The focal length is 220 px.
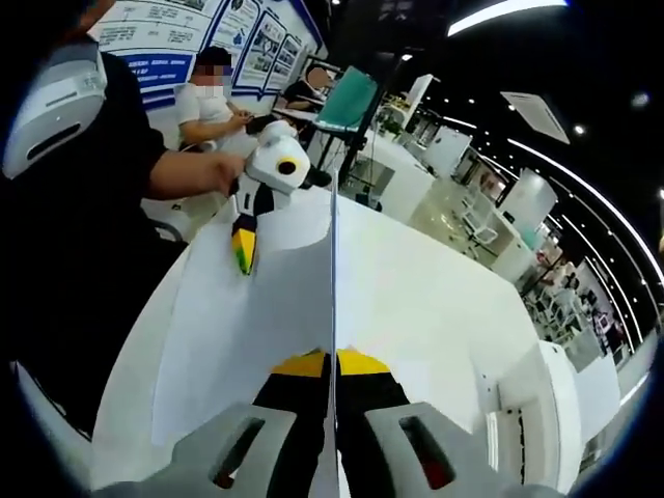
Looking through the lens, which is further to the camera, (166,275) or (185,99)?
(185,99)

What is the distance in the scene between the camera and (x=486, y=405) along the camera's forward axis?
0.264 meters

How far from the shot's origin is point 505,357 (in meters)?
0.384

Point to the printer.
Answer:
(538, 405)

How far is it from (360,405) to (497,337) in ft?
1.987

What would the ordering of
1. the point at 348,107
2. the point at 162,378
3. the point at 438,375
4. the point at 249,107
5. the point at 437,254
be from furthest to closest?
the point at 249,107 → the point at 348,107 → the point at 437,254 → the point at 438,375 → the point at 162,378

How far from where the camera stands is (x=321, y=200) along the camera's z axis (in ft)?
1.815

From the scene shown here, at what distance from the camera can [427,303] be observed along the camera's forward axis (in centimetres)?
42.2

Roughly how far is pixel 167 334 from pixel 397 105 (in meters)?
3.630

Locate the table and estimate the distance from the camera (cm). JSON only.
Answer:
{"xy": [425, 301], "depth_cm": 42.5}

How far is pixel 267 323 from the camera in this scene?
253mm

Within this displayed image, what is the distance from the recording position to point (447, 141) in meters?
2.143

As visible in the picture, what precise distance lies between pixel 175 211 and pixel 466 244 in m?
3.984

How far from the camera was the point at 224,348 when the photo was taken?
21.3 centimetres

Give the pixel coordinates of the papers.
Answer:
(292, 281)

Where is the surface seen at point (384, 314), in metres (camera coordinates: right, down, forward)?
(0.091, 0.106, 0.354)

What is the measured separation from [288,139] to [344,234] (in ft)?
0.934

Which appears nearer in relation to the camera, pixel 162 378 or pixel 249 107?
pixel 162 378

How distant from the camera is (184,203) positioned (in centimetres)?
140.6

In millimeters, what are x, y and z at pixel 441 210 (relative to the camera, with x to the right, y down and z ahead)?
(2294, -881, 4076)
